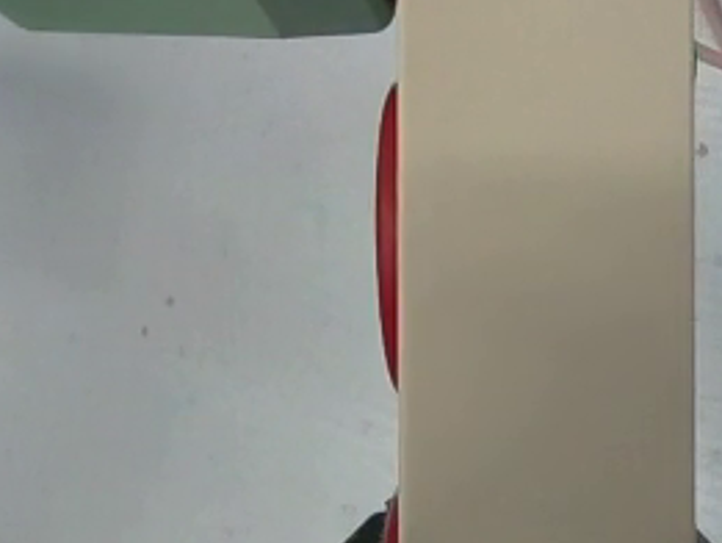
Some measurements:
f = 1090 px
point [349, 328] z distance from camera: 314mm
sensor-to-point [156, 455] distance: 364mm
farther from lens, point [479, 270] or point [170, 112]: point [170, 112]
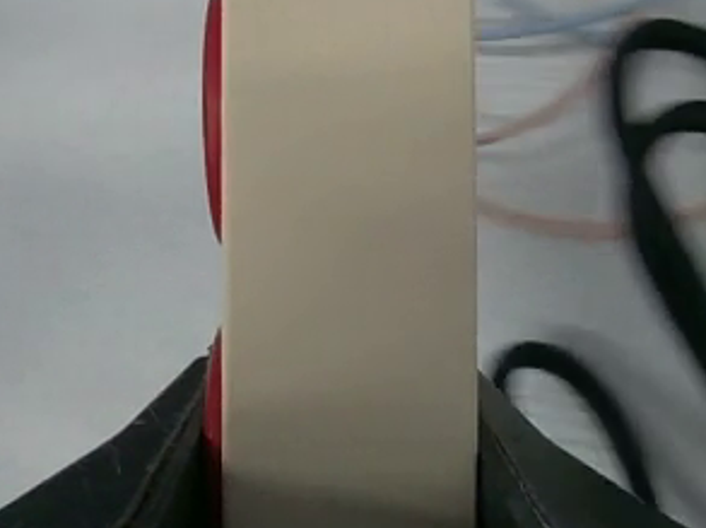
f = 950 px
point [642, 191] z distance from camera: 191mm
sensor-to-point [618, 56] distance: 203mm
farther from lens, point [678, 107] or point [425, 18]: point [678, 107]
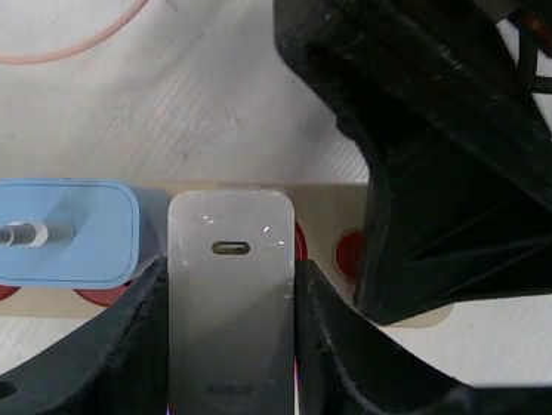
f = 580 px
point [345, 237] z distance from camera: 248mm
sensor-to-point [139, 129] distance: 267mm
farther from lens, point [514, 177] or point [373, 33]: point [514, 177]
